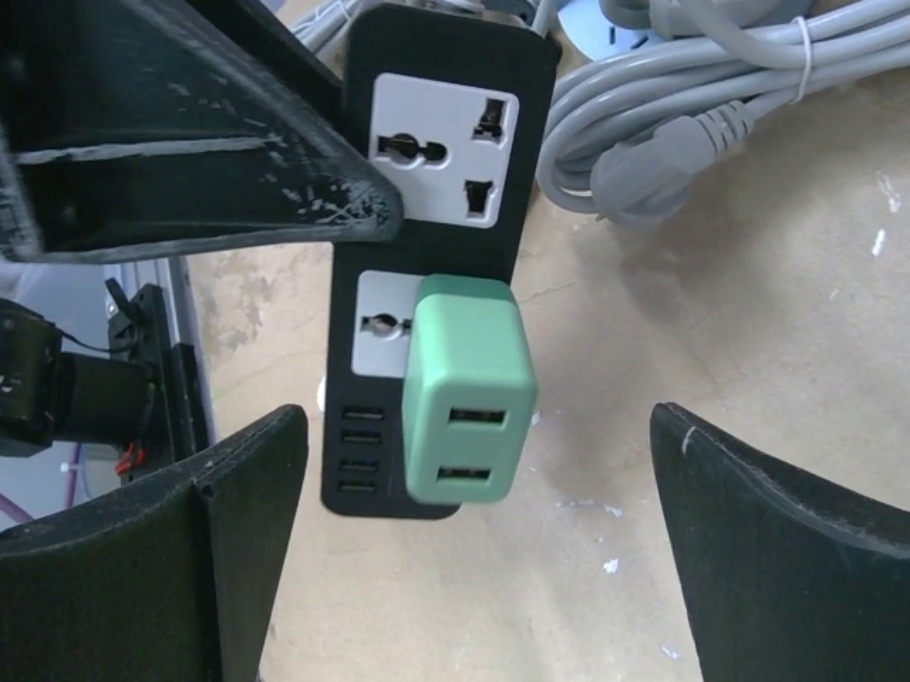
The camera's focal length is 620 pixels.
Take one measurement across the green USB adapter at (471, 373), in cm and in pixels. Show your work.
Physical size: about 5.4 cm
Edge pixels: (459, 501), (481, 279)
Size in pixels = sqrt((481 - 459)^2 + (501 - 279)^2) = 223 px
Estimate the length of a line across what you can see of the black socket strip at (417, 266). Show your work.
Physical size: about 4.6 cm
Edge pixels: (334, 255), (510, 280)
Size in pixels = sqrt((510 - 334)^2 + (280 - 255)^2) = 178 px
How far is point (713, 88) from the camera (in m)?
0.216
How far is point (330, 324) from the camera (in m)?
0.168
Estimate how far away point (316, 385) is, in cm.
37.4
